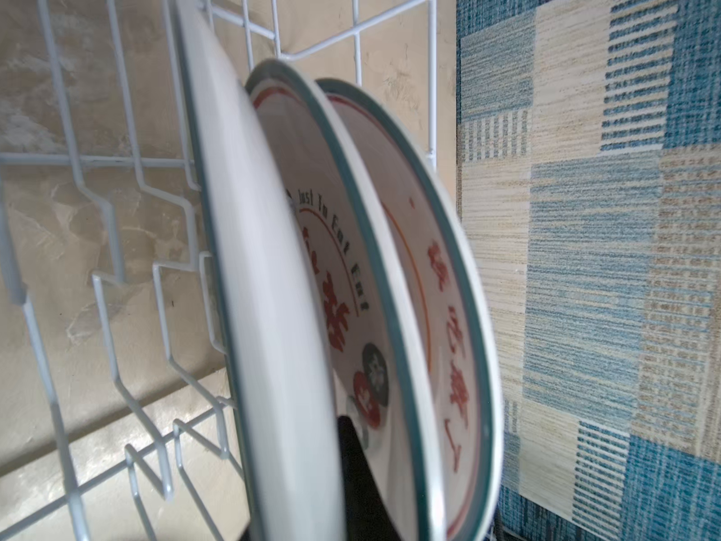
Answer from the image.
[request] Depth check: which is nearer the camera, the point at (505, 242) or the point at (636, 182)?
[reply] the point at (636, 182)
[request] Is the point at (526, 447) more remote from the camera than the point at (478, 93)? Return a boolean.
[reply] true
[request] Along the viewing direction, how far away is the point at (518, 485), in inches?
[reply] 26.8 inches
[request] Work out how far the point at (525, 278) is from the camera's viewpoint. Use inches.
[reply] 22.8 inches
[request] Can you tell how far the point at (638, 227) is from the camera, in inches?
[reply] 18.9 inches
